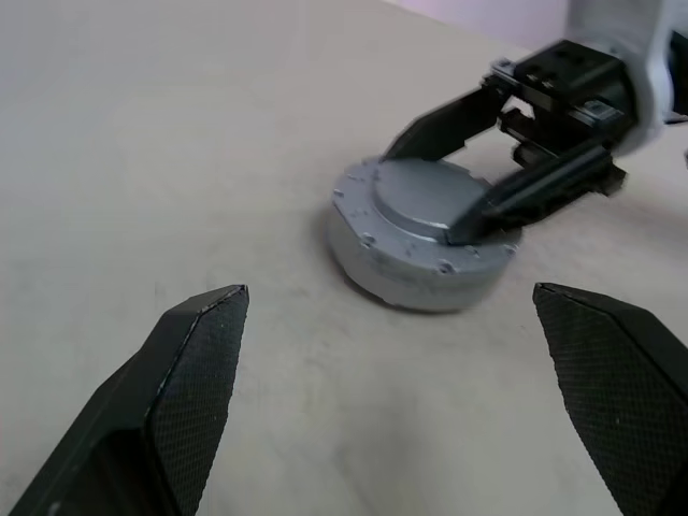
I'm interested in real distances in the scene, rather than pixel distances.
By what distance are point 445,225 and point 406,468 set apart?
9.8 cm

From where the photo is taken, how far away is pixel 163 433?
2.36 inches

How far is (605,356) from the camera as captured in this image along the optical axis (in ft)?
0.244

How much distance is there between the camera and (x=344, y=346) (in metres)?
0.191

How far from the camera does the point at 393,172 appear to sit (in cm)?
21.0

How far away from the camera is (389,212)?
0.627 feet

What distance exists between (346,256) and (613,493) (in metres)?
0.139

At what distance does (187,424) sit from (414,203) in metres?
0.149

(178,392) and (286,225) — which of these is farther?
(286,225)

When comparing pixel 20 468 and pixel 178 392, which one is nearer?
pixel 178 392

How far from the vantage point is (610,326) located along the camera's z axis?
0.241 ft

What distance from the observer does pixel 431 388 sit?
18.1 centimetres

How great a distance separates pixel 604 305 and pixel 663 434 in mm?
24

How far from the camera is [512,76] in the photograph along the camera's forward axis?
7.93 inches

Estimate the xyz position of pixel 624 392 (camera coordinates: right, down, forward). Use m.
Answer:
(0.047, 0.022, 0.069)

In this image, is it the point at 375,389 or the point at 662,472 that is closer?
the point at 662,472

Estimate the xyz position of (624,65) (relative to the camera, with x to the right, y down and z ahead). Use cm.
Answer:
(11.7, -8.1, 17.3)
